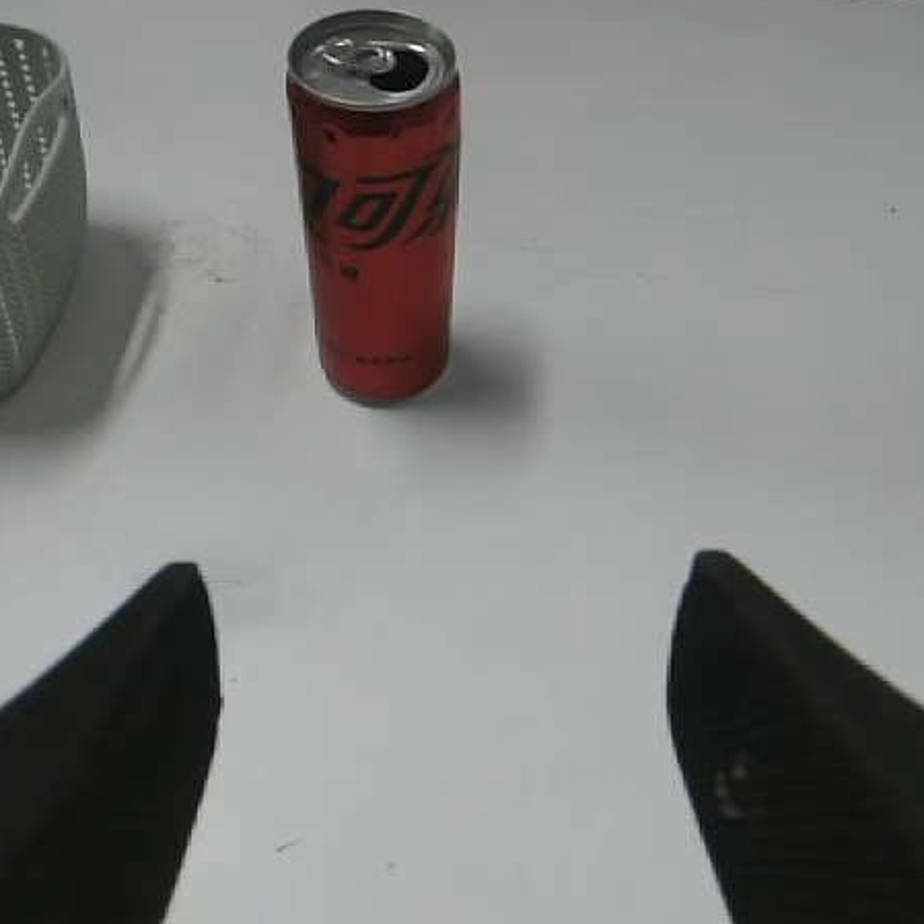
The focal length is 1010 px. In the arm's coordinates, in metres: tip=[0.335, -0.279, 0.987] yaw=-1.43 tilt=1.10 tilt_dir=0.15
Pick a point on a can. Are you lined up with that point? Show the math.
Can: pixel (375, 77)
Going straight down, the gripper lands: below the image
Offset right in the image ≈ -0.020 m
Offset up in the image ≈ 0.221 m
Image right, in the arm's axes = (cos(yaw), sin(yaw)) = (cos(-1.43), sin(-1.43)) = (0.140, -0.990)
Image up, in the arm's axes = (-sin(yaw), cos(yaw)) = (0.990, 0.140)
Move = offset right × image right + offset up × image up = -0.020 × (0.140, -0.990) + 0.221 × (0.990, 0.140) = (0.216, 0.051) m
Target = tip + move = (0.335, -0.279) + (0.216, 0.051) = (0.551, -0.228) m
Distance to move = √(0.216² + 0.051²) = 0.222 m
Lined up (within 0.02 m)? 0.222 ≥ 0.02, so no
